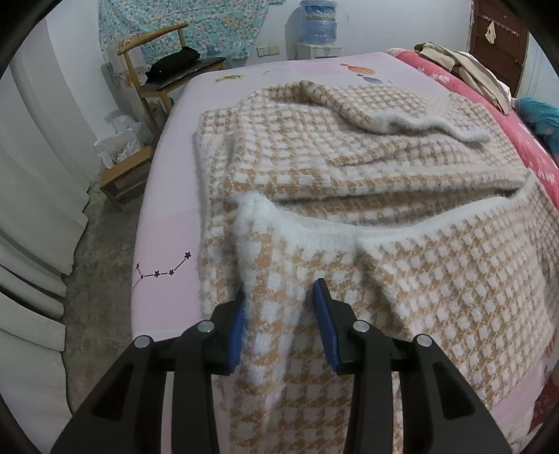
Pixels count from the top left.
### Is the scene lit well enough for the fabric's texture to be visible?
Yes, the lighting is sufficient to show the fabric's speckled texture.

### Say the depth of the point at (167, 217).
Somewhere near 169 mm.

### Is the point at (349, 157) nearer to the camera than the point at (126, 171), or the other way round?
I'd say the point at (349, 157).

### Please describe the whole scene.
A pale pink surface holds a large, speckled beige knitted item, with two dark gripper jaws reaching over it from the bottom of the view. A wooden chair with a dark item on it stands behind the surface, near a patterned teal cloth and a large blue water bottle. Pale curtains hang on the left above a grey floor.

### Work out how far the surface at (276, 303) is from the camera's viewpoint.
Around 105 mm.

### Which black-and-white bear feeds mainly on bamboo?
The giant panda

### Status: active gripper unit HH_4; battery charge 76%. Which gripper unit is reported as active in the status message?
HH_4

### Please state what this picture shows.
The picture shows two dark gripper jaws over a rumpled, speckled beige garment laid on a pale pink surface in a room.

